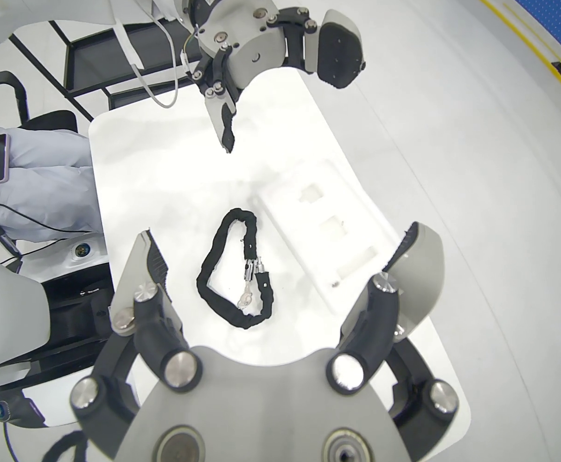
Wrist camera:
The spot at pixel (397, 110) is at a depth of 1352mm.
By my estimate, the spot at pixel (61, 128) is 673mm from the camera.
From where the picture was taken, the spot at pixel (95, 391) is about 64mm away.
From where the picture was taken, the spot at pixel (228, 353) is about 437mm away.
Relative to the camera, the spot at pixel (324, 401) sits at a depth of 56mm.
